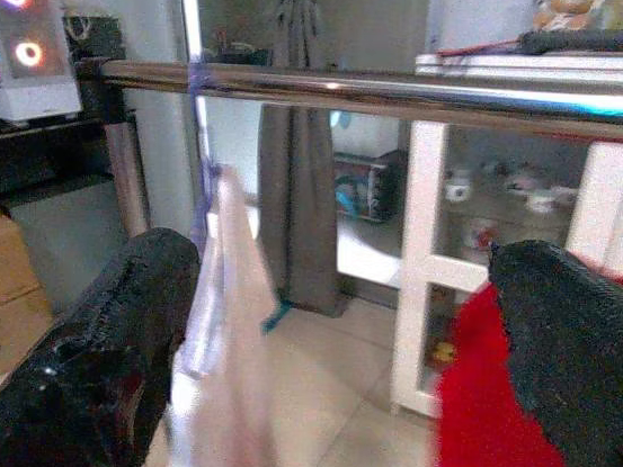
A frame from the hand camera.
Prompt: So how far away from us is pixel x=592, y=303 in this picture in cm? Tell me briefly.
Response: Looking through the camera, pixel x=592, y=303 is about 7.2cm away.

Prompt: I need to know which is nearer the camera, pixel x=300, y=189 or pixel x=552, y=43. Answer in a sentence.
Response: Of pixel x=300, y=189 and pixel x=552, y=43, the shallower in depth is pixel x=552, y=43.

Prompt: Tell me how far into the scene pixel x=577, y=240 sits, measured from the camera. Answer in cm. Tell me briefly.
Response: The photo places pixel x=577, y=240 at a depth of 73.4cm.

Prompt: what depth is pixel x=17, y=92 at
Answer in cm. Answer in a sentence.
Response: From where the picture was taken, pixel x=17, y=92 is about 115.2cm away.

